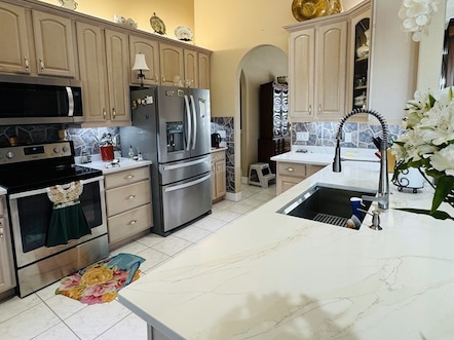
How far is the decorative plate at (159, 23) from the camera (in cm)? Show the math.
Endpoints: (152, 13), (165, 33)
Actual size ≈ 34.9 cm
Size in the image = √((165 - 152)² + (33 - 13)²) = 24 px
Focal length ≈ 270 px
Distance from the camera = focal length × actual size / size in the image = 270 × 34.9 / 24 = 392.6 cm
